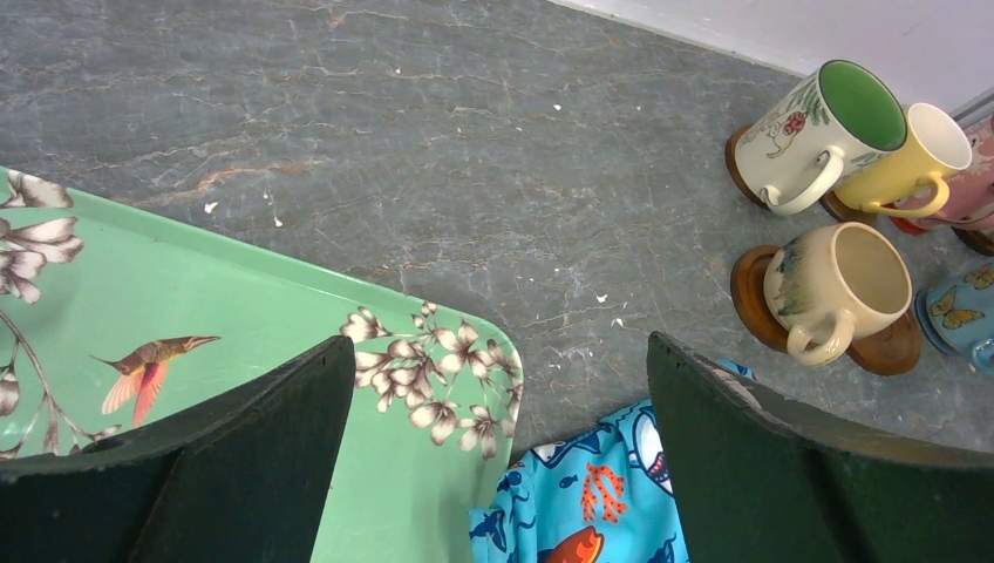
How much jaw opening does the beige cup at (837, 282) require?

4.4 in.

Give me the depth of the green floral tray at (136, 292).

12.9 in.

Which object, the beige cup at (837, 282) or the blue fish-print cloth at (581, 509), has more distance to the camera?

The beige cup.

